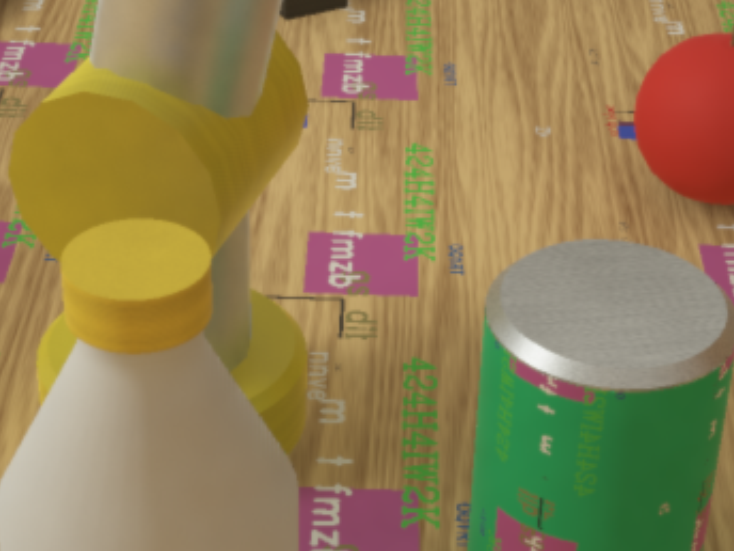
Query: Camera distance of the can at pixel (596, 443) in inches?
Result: 20.4 in
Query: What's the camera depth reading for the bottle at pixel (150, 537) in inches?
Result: 15.0 in
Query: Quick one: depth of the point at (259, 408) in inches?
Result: 24.2 in
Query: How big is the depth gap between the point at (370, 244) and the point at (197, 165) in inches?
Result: 8.3 in
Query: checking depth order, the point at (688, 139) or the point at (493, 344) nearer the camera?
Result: The point at (493, 344)
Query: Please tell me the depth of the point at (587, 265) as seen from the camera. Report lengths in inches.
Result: 21.6 in
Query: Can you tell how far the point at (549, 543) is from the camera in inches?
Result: 21.4 in
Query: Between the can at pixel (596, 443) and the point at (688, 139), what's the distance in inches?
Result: 10.5 in
